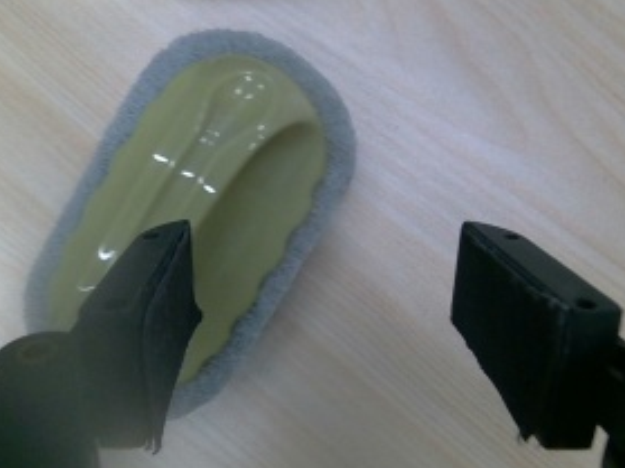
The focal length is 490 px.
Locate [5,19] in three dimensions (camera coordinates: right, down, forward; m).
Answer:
(-0.118, -0.083, 0.178)

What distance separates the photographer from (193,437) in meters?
0.192

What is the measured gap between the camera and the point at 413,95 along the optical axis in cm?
18.1

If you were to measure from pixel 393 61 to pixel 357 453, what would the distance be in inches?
5.93

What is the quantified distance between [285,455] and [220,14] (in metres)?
0.172

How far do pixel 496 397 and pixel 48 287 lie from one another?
0.572ft

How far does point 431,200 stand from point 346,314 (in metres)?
0.054

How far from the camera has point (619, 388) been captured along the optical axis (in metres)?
0.071

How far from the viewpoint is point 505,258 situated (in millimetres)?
87

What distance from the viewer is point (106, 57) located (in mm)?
179

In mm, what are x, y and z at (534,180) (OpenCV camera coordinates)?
(81, -20, 184)

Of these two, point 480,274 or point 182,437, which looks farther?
point 182,437

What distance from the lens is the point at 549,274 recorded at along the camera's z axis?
80 millimetres

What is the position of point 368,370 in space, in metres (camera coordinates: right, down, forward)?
(0.021, 0.053, 0.190)

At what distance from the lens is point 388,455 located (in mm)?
193

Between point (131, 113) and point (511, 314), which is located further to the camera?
point (131, 113)

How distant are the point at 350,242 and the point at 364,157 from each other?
0.106 ft

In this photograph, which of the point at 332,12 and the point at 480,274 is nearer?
the point at 480,274

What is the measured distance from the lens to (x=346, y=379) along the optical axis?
190 millimetres

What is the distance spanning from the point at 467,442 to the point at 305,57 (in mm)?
159

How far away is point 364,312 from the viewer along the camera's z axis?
0.188 m
